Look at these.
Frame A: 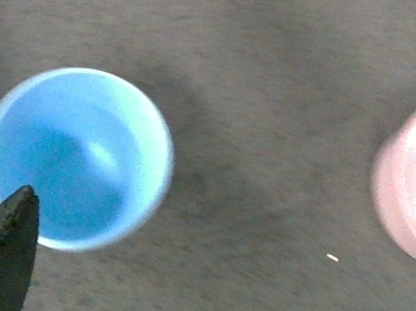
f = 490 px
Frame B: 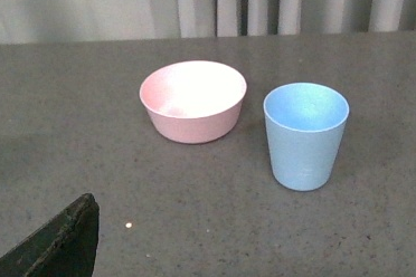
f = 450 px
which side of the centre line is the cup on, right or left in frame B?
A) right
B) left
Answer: A
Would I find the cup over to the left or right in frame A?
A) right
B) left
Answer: B
